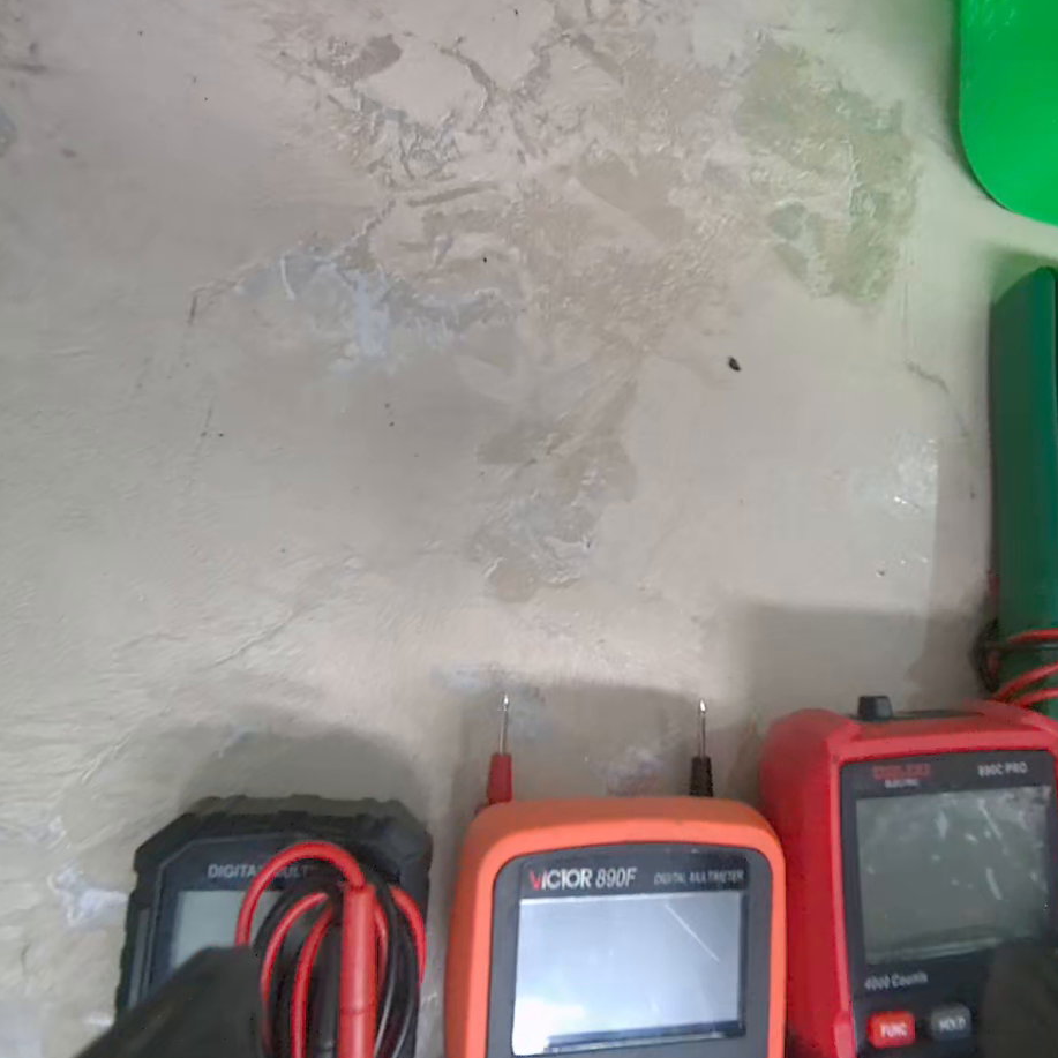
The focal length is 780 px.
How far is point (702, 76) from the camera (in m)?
0.262
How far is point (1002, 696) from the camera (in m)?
0.237
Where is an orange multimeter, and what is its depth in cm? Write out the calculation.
Position in the image: (613, 1017)
Endpoints: (445, 1020), (783, 1016)
Span in the image = sqrt((783 - 445)^2 + (1020 - 1016)^2) = 338 px
Actual span ≈ 8.0 cm
Distance from the camera = focal length * actual span / span in the image = 780 * 8.0 / 338 = 18.5 cm
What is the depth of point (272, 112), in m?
0.224
